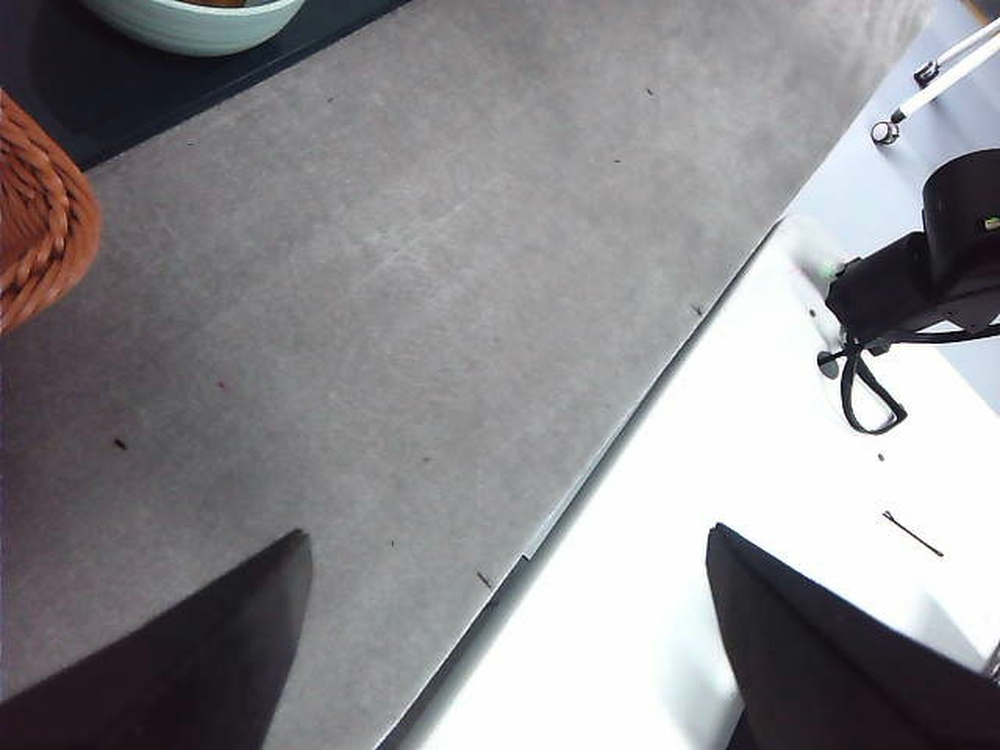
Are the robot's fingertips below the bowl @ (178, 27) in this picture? Yes.
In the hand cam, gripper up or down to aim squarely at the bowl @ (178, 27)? Up.
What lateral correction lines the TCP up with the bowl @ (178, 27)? Left by 13.6 centimeters.
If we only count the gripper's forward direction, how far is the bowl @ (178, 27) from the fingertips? 21.6 centimeters.
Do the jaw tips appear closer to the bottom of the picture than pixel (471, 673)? No.
